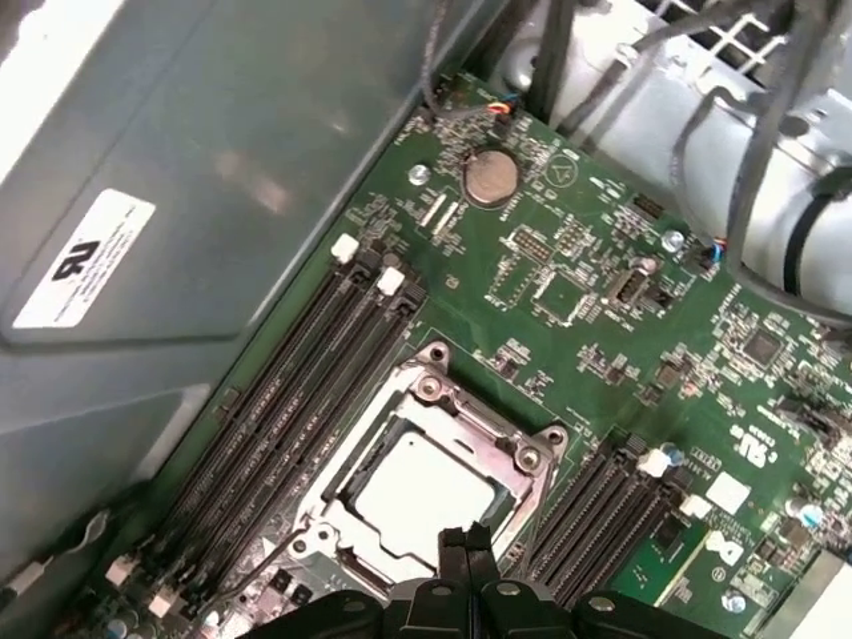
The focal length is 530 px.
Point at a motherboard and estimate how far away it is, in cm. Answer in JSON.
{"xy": [507, 346], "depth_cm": 20.4}
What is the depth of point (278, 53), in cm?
11.1
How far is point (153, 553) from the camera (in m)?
0.204
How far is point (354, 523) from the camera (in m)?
0.199
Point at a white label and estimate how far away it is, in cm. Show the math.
Location: (116, 218)
Edges: (42, 328), (131, 197)
Apparent size = sqrt((131 - 42)^2 + (328 - 197)^2) = 158 px
Real size: about 3.0 cm
Depth = focal length * real size / apparent size = 530 * 3.0 / 158 = 10.1 cm
